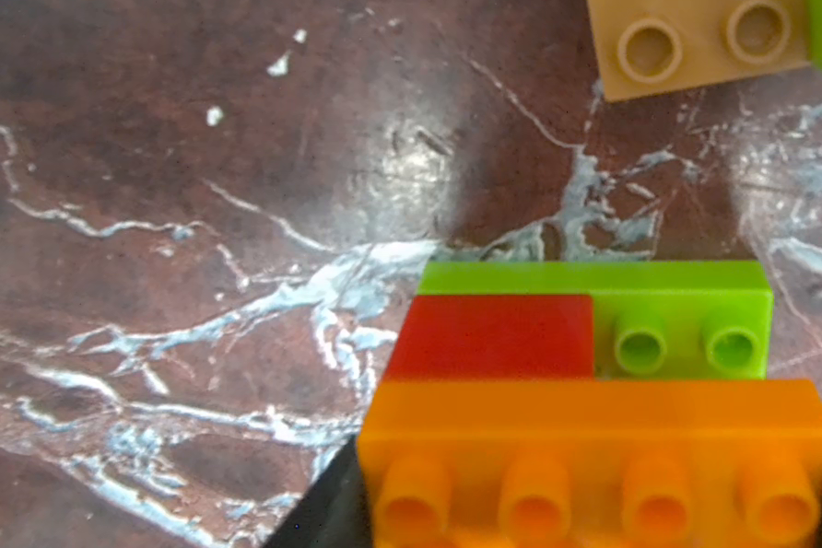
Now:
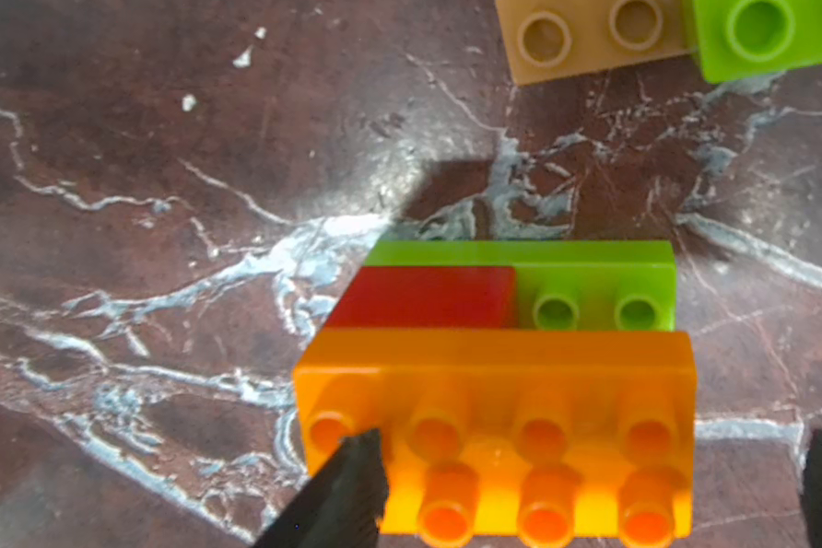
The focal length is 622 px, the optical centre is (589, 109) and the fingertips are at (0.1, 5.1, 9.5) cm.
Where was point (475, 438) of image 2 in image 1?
[578, 517]
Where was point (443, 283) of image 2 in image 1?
[513, 318]
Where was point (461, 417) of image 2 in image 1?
[563, 495]
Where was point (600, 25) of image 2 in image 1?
[716, 34]
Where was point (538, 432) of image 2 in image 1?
[656, 510]
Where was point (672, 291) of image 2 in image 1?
[764, 321]
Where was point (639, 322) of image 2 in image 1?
[734, 358]
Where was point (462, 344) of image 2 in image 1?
[552, 402]
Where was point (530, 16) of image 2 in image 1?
[634, 23]
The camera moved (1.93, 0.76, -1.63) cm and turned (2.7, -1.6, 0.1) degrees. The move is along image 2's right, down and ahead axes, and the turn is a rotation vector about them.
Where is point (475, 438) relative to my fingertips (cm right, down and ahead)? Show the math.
In image 1: (578, 517)
Lens distortion: small
Without the rotation = (578, 517) rotated by (-2.7, 1.6, -0.1) degrees = (596, 560)
Shift in y = 560 - 438 = 122 px
Pixels from centre = 560 - 109 = 451 px
Depth = (focal length * move down - pixels from centre * move ahead) / shift = (622 * 0.76 - 451 * (-1.63)) / 122 = (472.72 - (-735.13)) / 122 = 1207.85 / 122 = 9.9 cm
Right of the camera: about -1.8 cm
Down from the camera: about 4.9 cm
From the fingertips = (right, down, depth) - fingertips = (-1.8, 4.9, 9.9) - (0.1, 5.1, 9.5) = (-1.9, -0.2, 0.4) cm
Is that point where the fingertips would close? yes
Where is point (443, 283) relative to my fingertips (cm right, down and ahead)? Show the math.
In image 1: (513, 318)
Lens distortion: small
Without the rotation = (513, 318) rotated by (-2.7, 1.6, -0.1) degrees = (530, 351)
Shift in x = 530 - 443 = 87 px
Pixels from centre = 530 - 589 = -59 px
Depth = (focal length * move right - pixels from centre * move ahead) / shift = (622 * 1.93 - (-59) * (-1.63)) / 87 = (1200.46 - 96.17) / 87 = 1104.29 / 87 = 12.7 cm
Right of the camera: about -3.0 cm
Down from the camera: about 3.3 cm
From the fingertips = (right, down, depth) - fingertips = (-3.0, 3.3, 12.7) - (0.1, 5.1, 9.5) = (-3.1, -1.8, 3.2) cm
Is that point where the fingertips would close? no
